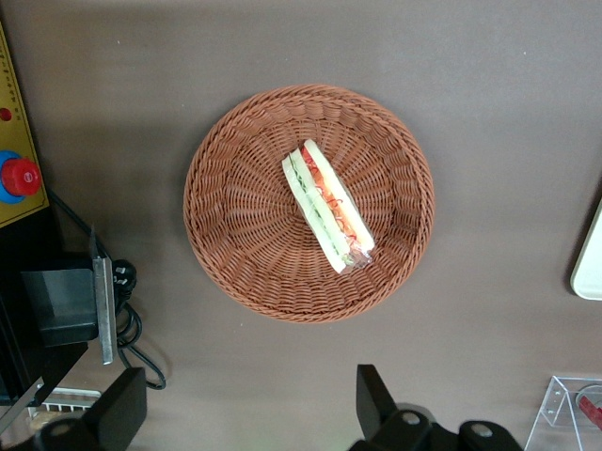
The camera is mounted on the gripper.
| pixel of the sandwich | column 327, row 206 |
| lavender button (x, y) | Not in frame. |
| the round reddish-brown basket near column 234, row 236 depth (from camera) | 482 mm. |
